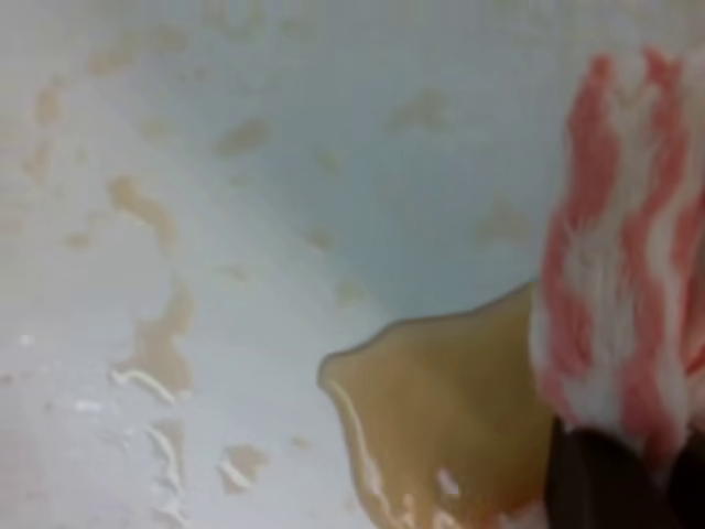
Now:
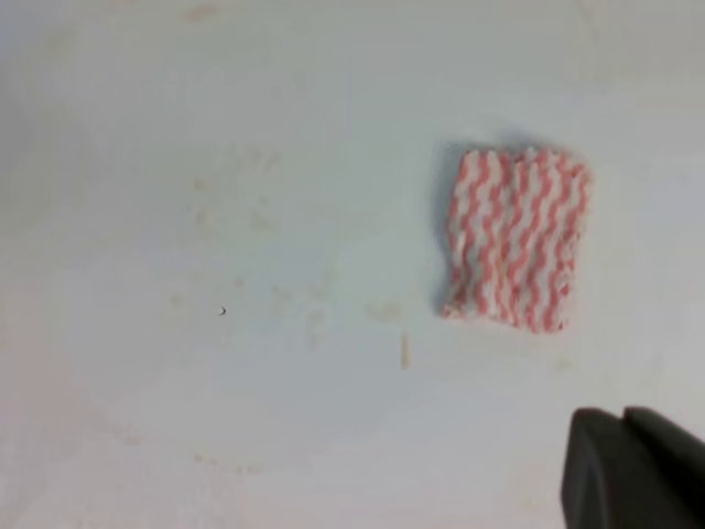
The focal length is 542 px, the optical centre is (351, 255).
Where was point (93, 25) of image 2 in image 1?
out of view
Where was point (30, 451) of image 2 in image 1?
out of view
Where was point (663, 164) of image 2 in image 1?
out of view
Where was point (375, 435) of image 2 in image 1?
out of view
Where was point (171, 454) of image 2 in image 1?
out of view
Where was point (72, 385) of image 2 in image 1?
out of view
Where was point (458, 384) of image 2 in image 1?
out of view
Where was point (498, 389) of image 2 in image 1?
out of view
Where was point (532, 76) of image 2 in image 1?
out of view
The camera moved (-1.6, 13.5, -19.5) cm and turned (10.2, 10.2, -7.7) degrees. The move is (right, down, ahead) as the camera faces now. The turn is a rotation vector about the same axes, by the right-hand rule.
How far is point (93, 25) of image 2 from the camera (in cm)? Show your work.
In image 1: out of view, so can't triangulate
Estimated depth ≈ 34.8 cm
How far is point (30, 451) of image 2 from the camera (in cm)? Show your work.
In image 1: out of view, so can't triangulate
Estimated depth ≈ 32.2 cm
